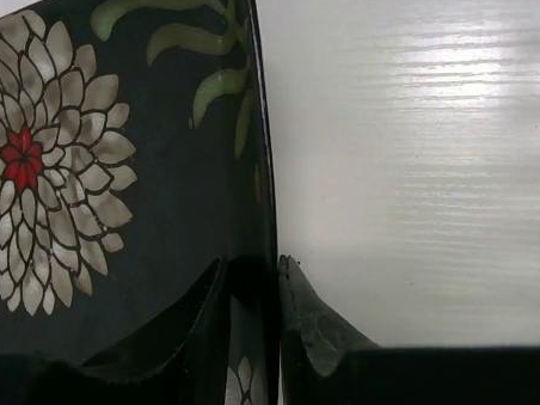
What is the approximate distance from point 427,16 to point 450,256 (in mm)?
87

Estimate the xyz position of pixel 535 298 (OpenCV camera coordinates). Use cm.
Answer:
(9.2, 3.3, 16.1)

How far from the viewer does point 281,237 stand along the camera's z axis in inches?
7.28

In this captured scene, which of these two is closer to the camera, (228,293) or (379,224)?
(228,293)

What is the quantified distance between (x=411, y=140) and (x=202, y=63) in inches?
3.14

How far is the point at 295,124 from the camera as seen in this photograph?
0.598ft

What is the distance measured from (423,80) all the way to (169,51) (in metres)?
0.092

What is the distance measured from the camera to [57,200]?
0.192m

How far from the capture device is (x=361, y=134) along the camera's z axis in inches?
6.93

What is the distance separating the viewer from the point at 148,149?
17.6 cm

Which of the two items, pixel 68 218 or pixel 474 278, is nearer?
pixel 474 278

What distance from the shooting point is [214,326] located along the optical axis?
0.091 meters

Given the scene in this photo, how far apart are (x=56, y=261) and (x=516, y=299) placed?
6.97 inches

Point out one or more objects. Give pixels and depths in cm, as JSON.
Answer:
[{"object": "floral plate", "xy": [68, 158], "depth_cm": 18.9}]

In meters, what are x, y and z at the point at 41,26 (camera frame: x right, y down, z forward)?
(-0.090, -0.069, 0.185)

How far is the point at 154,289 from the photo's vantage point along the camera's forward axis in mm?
180

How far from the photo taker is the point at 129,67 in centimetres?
17.6
